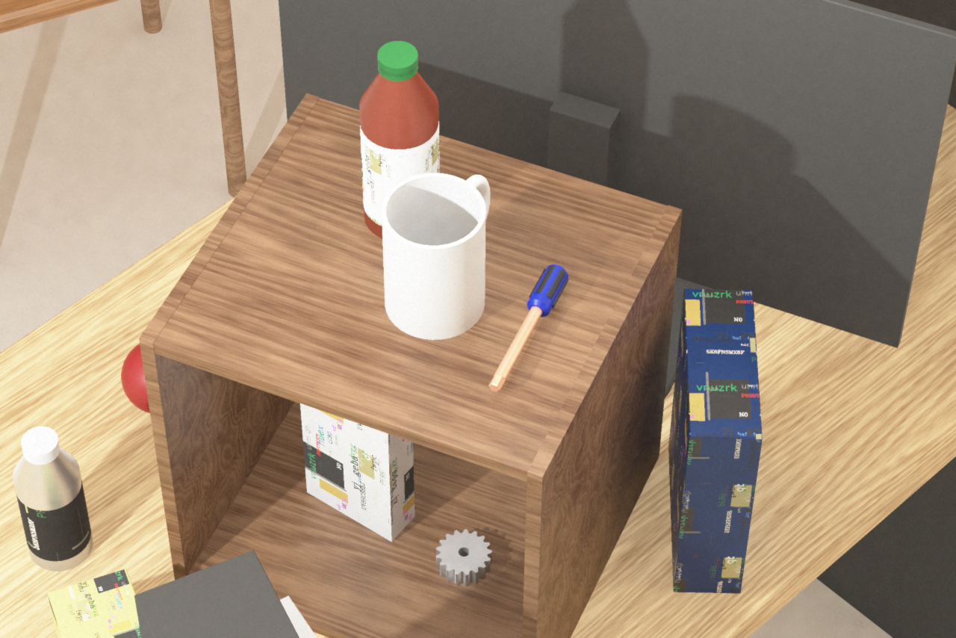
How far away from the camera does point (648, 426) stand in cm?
218.3

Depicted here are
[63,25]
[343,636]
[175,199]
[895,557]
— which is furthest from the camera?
[63,25]

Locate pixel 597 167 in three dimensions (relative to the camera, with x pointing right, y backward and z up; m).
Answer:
(0.102, -2.190, 0.130)

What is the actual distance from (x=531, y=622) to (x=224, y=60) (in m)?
1.65

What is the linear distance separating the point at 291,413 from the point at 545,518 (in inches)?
17.42

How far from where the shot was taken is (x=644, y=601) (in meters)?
2.17

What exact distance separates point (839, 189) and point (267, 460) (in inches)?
21.86

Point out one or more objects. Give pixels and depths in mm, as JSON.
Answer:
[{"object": "bottle", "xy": [396, 128], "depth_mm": 1917}]

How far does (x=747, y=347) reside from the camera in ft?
6.82

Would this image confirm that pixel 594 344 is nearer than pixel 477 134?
Yes

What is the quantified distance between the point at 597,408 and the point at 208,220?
63.1 cm

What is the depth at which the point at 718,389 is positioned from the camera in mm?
2049

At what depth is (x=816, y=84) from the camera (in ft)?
6.73

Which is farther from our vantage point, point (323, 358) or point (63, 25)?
point (63, 25)

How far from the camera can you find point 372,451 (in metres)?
2.12

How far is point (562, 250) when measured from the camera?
6.576ft

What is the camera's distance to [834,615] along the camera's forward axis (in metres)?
3.22

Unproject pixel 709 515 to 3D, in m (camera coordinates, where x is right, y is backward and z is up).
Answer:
(0.190, -2.094, -0.161)
